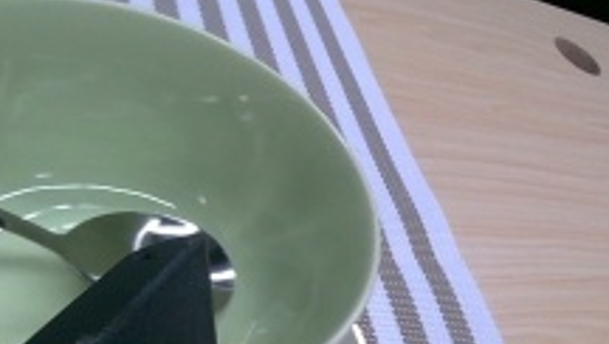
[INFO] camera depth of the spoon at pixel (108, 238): 7.1 inches
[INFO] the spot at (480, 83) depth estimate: 15.9 inches
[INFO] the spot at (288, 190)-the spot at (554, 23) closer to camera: the spot at (288, 190)
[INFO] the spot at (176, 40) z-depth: 7.5 inches
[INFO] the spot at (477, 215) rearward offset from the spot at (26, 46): 4.9 inches
